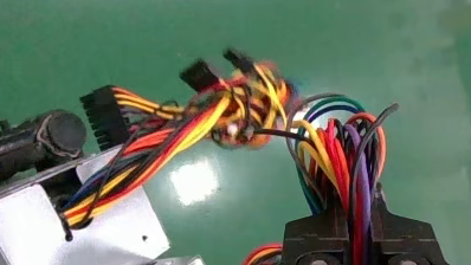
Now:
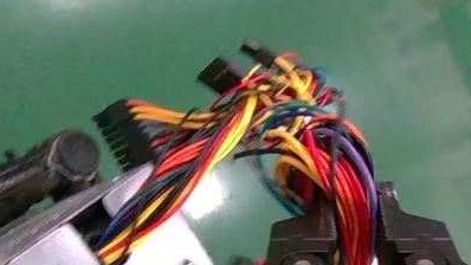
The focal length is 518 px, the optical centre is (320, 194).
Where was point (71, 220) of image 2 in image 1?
[43, 181]
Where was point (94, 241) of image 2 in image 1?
[61, 203]
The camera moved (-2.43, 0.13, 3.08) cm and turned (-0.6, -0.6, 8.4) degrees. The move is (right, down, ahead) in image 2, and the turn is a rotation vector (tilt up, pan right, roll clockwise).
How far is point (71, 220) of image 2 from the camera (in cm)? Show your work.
Same point in image 1: (43, 181)
Lens distortion: small
Corrected for the turn = (43, 181) rotated by (0.6, 0.6, -8.4) degrees = (51, 216)
Disparity in x = 51 - 71 = -20 px
Pixels from centre = 51 - 320 = -269 px
Depth = (focal length * move right - pixels from centre * move ahead) / disparity = (518 * (-2.43) - (-269) * 3.08) / (-20) = (-1258.74 - (-828.52)) / (-20) = -430.22 / (-20) = 21.5 cm
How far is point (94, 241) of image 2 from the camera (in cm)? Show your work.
Same point in image 1: (61, 203)
Lens distortion: small
Corrected for the turn = (61, 203) rotated by (0.6, 0.6, -8.4) degrees = (72, 235)
Disparity in x = 72 - 94 = -22 px
Pixels from centre = 72 - 320 = -248 px
Depth = (focal length * move right - pixels from centre * move ahead) / disparity = (518 * (-2.43) - (-248) * 3.08) / (-22) = (-1258.74 - (-763.84)) / (-22) = -494.9 / (-22) = 22.5 cm
